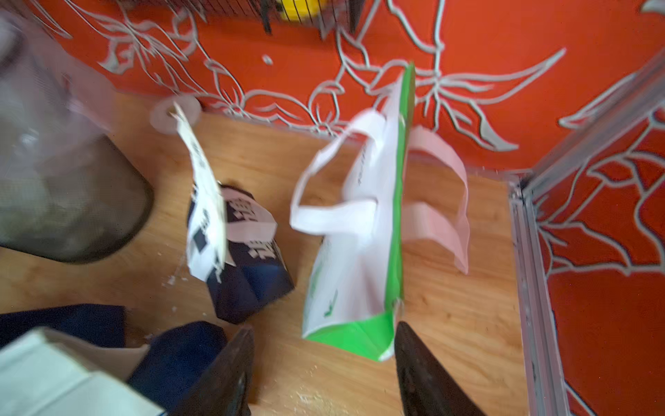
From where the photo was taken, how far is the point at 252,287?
283 millimetres

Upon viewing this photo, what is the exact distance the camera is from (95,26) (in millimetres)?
534

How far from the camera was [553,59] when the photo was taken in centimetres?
33.1

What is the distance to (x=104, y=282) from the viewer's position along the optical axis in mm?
389

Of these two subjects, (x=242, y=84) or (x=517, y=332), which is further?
(x=242, y=84)

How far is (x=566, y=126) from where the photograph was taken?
0.394 metres

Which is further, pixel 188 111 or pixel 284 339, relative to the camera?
pixel 188 111

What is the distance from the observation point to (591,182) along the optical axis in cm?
38.1

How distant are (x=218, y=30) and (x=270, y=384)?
1.887 feet

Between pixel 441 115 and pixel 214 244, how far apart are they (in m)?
0.443

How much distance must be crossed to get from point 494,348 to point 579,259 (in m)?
0.200

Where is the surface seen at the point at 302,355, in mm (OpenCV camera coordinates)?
(-33, 203, 333)

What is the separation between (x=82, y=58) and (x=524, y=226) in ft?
3.680

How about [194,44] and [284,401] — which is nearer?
[284,401]

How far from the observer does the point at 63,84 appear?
0.285 m

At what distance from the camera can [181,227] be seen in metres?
0.436

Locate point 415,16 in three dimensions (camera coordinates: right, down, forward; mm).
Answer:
(132, -254, 341)
